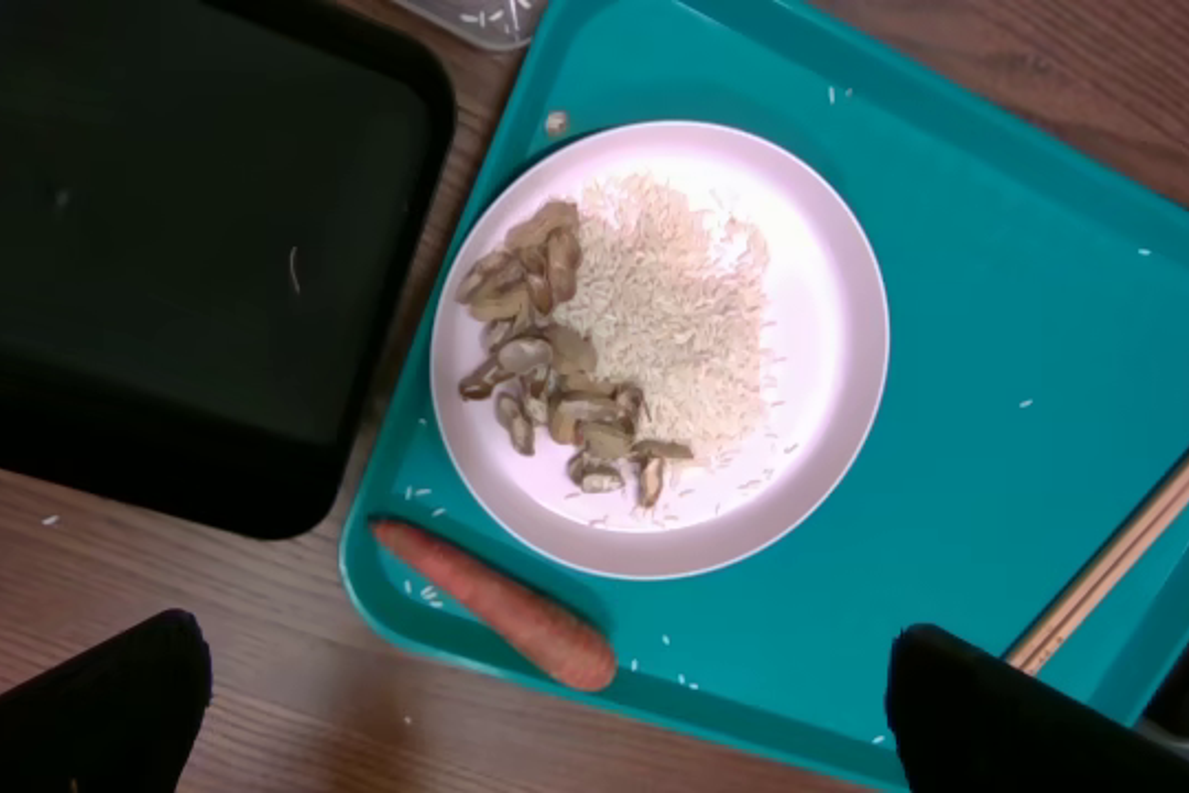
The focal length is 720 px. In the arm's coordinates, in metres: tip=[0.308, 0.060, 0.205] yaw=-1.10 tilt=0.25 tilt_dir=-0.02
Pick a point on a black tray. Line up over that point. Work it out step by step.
Black tray: pixel (111, 146)
Where the gripper would land: (489, 364)
Gap right in the picture ≈ -0.138 m
Gap up in the picture ≈ 0.083 m
Picture right, in the arm's axes = (cos(yaw), sin(yaw)) = (cos(-1.10), sin(-1.10)) = (0.454, -0.891)
Picture up, in the arm's axes = (-sin(yaw), cos(yaw)) = (0.891, 0.454)
Move = gap right × picture right + gap up × picture up = -0.138 × (0.454, -0.891) + 0.083 × (0.891, 0.454) = (0.011, 0.161) m
Target = tip + move = (0.308, 0.060) + (0.011, 0.161) = (0.319, 0.221) m
Length of the move = √(0.011² + 0.161²) = 0.161 m
Lined up already (within 0.02 m)? 0.161 ≥ 0.02, so no
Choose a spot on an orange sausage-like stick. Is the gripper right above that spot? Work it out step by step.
Orange sausage-like stick: pixel (560, 642)
Where the gripper would land: (489, 364)
Gap right in the picture ≈ 0.029 m
Gap up in the picture ≈ -0.120 m
Picture right, in the arm's axes = (cos(yaw), sin(yaw)) = (cos(-1.10), sin(-1.10)) = (0.454, -0.891)
Picture up, in the arm's axes = (-sin(yaw), cos(yaw)) = (0.891, 0.454)
Move = gap right × picture right + gap up × picture up = 0.029 × (0.454, -0.891) + (-0.120) × (0.891, 0.454) = (-0.094, -0.080) m
Target = tip + move = (0.308, 0.060) + (-0.094, -0.080) = (0.214, -0.020) m
Length of the move = √((-0.094)² + (-0.080)²) = 0.123 m
Lined up (within 0.02 m)? 0.123 ≥ 0.02, so no
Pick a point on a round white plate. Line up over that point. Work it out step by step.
Round white plate: pixel (732, 507)
Where the gripper would land: (489, 364)
Gap right in the picture ≈ 0.109 m
Gap up in the picture ≈ -0.068 m
Picture right, in the arm's axes = (cos(yaw), sin(yaw)) = (cos(-1.10), sin(-1.10)) = (0.454, -0.891)
Picture up, in the arm's axes = (-sin(yaw), cos(yaw)) = (0.891, 0.454)
Move = gap right × picture right + gap up × picture up = 0.109 × (0.454, -0.891) + (-0.068) × (0.891, 0.454) = (-0.011, -0.128) m
Target = tip + move = (0.308, 0.060) + (-0.011, -0.128) = (0.297, -0.068) m
Length of the move = √((-0.011)² + (-0.128)²) = 0.128 m
Lined up already (within 0.02 m)? 0.128 ≥ 0.02, so no
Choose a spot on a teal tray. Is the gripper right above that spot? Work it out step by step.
Teal tray: pixel (1068, 289)
Where the gripper would land: (489, 364)
Gap right in the picture ≈ 0.260 m
Gap up in the picture ≈ 0.030 m
Picture right, in the arm's axes = (cos(yaw), sin(yaw)) = (cos(-1.10), sin(-1.10)) = (0.454, -0.891)
Picture up, in the arm's axes = (-sin(yaw), cos(yaw)) = (0.891, 0.454)
Move = gap right × picture right + gap up × picture up = 0.260 × (0.454, -0.891) + 0.030 × (0.891, 0.454) = (0.145, -0.218) m
Target = tip + move = (0.308, 0.060) + (0.145, -0.218) = (0.453, -0.158) m
Length of the move = √(0.145² + (-0.218)²) = 0.262 m
Lined up (within 0.02 m)? 0.262 ≥ 0.02, so no
